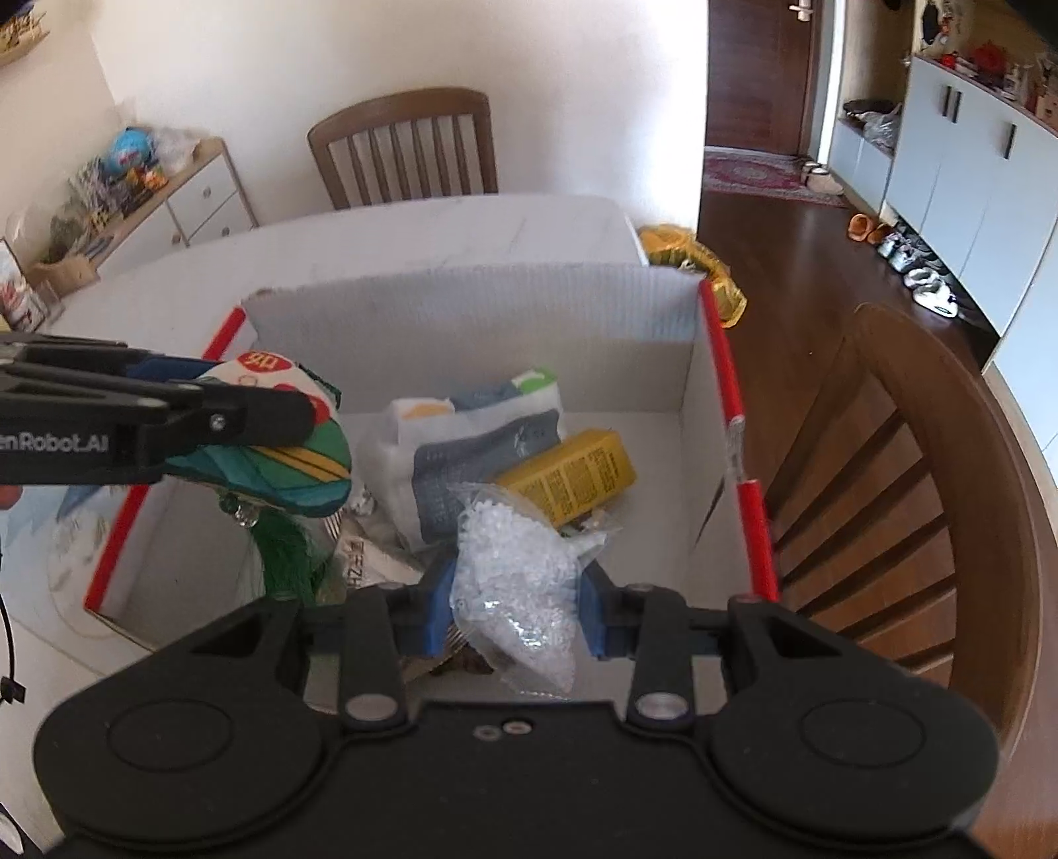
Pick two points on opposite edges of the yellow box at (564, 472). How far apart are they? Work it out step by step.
Real span ~ 3.7 cm
Endpoints: (552, 448), (585, 513)
Span in the image = sqrt((585 - 552)**2 + (513 - 448)**2) = 73 px
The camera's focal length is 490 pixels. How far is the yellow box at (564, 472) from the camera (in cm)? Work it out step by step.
Depth = focal length * real span / span in the image = 490 * 3.7 / 73 = 24.8 cm
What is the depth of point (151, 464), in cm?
8.8
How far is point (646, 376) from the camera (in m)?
0.29
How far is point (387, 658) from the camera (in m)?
0.07
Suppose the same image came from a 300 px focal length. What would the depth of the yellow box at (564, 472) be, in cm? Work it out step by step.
Depth = focal length * real span / span in the image = 300 * 3.7 / 73 = 15.2 cm
